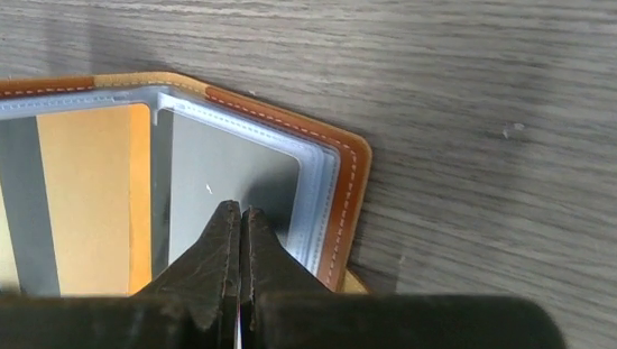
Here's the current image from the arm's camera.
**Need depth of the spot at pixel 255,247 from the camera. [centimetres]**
10.4 cm

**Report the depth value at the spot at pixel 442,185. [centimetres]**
13.0 cm

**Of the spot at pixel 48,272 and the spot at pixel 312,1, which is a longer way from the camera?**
the spot at pixel 48,272

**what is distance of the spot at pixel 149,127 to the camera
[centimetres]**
15.8 cm

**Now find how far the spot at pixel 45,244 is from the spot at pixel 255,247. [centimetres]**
8.9 cm

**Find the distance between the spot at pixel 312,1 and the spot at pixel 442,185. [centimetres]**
5.9 cm

